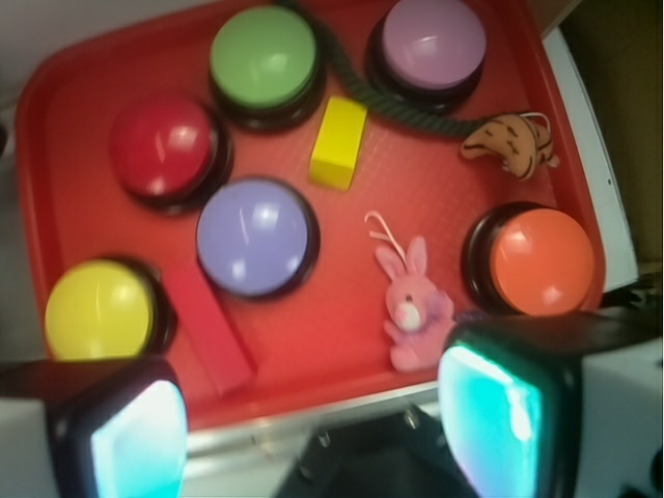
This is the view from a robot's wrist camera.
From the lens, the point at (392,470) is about 215 millimeters away.
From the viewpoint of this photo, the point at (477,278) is 231 millimeters away.
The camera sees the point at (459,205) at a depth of 248 millimeters.
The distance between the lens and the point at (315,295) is 245 millimeters.
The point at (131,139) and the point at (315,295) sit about 165 millimeters from each other.
